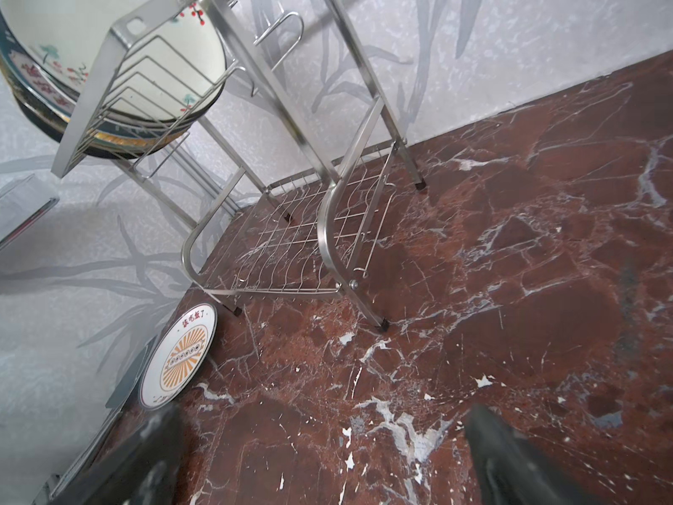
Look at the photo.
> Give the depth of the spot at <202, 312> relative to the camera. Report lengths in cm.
Approx. 58 centimetres
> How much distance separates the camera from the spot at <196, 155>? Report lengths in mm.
Approx. 823 millimetres
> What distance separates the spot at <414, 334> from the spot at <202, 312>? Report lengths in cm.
Approx. 46 centimetres
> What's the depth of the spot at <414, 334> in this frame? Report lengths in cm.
Approx. 32 centimetres
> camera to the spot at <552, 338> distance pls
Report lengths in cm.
Approx. 25 centimetres
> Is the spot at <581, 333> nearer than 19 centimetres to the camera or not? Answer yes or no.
No
